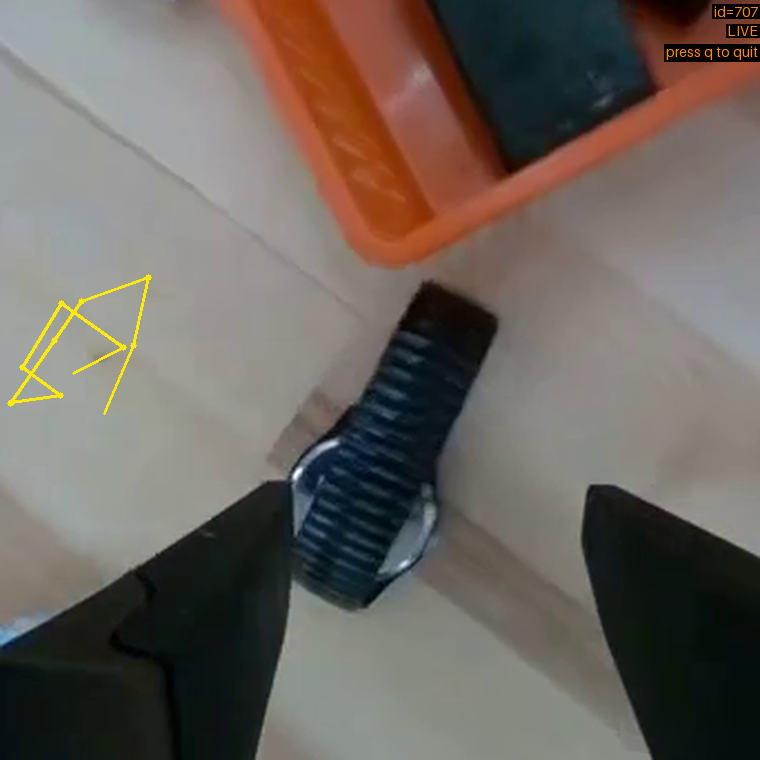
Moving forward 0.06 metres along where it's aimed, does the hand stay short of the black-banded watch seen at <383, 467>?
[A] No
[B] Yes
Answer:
A
